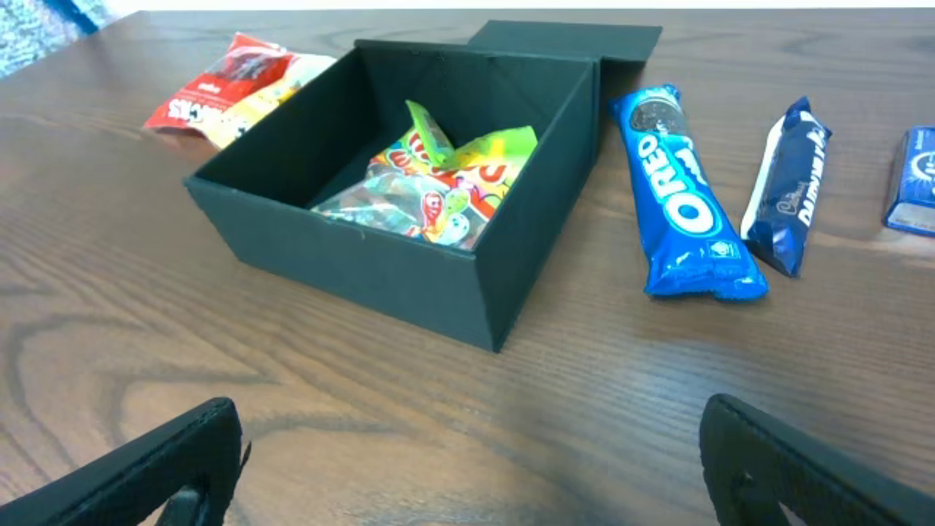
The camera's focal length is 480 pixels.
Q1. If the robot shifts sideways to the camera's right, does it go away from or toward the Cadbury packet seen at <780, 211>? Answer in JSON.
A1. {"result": "toward"}

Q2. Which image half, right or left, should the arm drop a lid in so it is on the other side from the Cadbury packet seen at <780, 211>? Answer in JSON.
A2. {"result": "left"}

